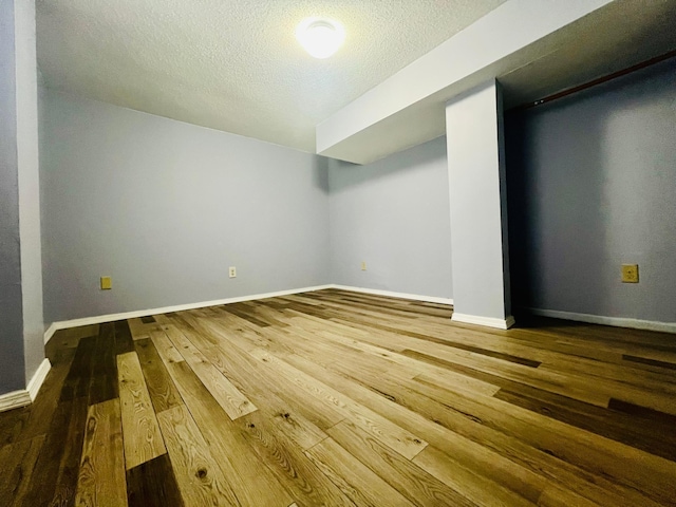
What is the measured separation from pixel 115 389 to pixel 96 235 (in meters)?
1.69

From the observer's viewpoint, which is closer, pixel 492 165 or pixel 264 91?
pixel 492 165

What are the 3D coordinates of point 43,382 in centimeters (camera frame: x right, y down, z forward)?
(-128, 56, 108)

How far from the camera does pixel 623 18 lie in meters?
1.18

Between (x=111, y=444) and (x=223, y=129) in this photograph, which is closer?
(x=111, y=444)

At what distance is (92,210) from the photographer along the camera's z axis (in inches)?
81.4

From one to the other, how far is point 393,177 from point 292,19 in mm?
1773

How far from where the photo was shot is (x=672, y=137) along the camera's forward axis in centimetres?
144

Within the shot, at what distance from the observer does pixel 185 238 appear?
251 cm

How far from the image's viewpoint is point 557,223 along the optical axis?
6.07 feet

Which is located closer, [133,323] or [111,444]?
[111,444]

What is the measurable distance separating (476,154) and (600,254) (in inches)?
42.4

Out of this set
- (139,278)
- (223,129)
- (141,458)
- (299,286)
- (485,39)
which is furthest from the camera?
(299,286)

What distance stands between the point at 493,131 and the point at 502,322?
4.14 feet

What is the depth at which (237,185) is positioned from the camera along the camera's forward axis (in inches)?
112

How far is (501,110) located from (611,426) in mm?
1808

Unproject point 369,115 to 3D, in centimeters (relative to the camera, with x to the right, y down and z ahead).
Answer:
(27, -120, 215)

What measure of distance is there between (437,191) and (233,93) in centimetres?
204

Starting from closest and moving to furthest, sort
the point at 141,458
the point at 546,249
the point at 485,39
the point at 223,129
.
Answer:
the point at 141,458, the point at 485,39, the point at 546,249, the point at 223,129

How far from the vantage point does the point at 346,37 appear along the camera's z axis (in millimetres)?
1561

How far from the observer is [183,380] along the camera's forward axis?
1069 millimetres

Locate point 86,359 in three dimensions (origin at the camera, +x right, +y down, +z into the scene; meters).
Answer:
(-1.36, 0.57, 1.33)

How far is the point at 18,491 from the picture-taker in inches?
22.1
